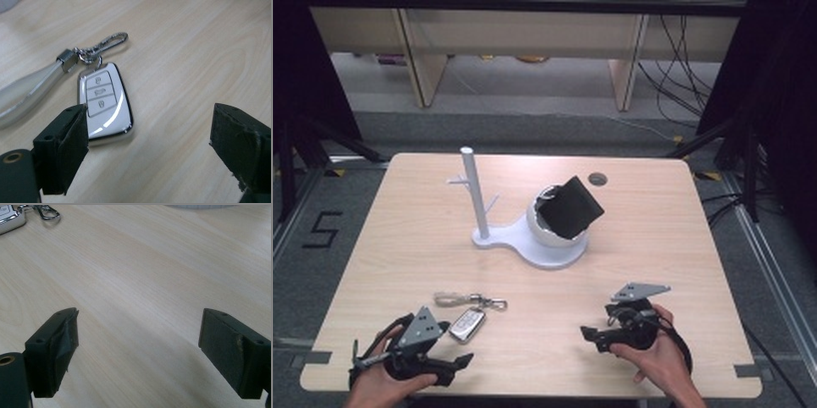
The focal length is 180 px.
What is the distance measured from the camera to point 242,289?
14.6cm

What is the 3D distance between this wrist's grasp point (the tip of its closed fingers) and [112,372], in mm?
49

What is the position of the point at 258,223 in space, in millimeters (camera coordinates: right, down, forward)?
(108, -73, 170)

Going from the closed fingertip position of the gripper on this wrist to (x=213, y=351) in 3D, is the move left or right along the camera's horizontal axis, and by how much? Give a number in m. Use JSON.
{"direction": "right", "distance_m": 0.036}

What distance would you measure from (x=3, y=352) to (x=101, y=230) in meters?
0.150

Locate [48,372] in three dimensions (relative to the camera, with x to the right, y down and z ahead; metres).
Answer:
(-0.031, 0.024, 0.064)

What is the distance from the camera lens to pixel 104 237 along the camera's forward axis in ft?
0.618

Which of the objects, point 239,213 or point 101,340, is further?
point 239,213

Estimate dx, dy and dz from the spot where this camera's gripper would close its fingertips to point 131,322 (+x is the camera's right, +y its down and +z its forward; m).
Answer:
(-0.004, 0.006, 0.034)

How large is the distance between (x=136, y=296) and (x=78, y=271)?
6.5cm

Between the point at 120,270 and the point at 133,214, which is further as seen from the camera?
the point at 133,214

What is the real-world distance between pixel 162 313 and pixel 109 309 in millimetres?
43

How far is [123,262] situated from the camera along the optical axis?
0.563 ft

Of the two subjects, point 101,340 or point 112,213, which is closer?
point 101,340

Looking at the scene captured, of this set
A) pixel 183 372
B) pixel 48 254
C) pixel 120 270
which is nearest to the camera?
pixel 183 372

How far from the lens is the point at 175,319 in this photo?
0.469 ft

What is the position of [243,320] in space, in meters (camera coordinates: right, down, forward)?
(0.077, 0.010, 0.137)

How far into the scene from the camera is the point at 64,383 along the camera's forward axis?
0.435 feet

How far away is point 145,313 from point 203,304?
4.5 cm

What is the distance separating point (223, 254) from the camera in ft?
0.530

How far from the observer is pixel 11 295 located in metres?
0.173

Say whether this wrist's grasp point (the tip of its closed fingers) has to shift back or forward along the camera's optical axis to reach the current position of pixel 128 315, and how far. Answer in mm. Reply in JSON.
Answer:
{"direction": "forward", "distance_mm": 36}

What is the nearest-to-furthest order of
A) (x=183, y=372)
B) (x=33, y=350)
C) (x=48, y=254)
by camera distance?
(x=33, y=350)
(x=183, y=372)
(x=48, y=254)

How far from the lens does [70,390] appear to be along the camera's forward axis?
13.0 centimetres

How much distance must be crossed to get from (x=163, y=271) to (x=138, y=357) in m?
0.077

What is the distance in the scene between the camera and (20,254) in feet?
0.641

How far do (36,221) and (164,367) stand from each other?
0.220 m
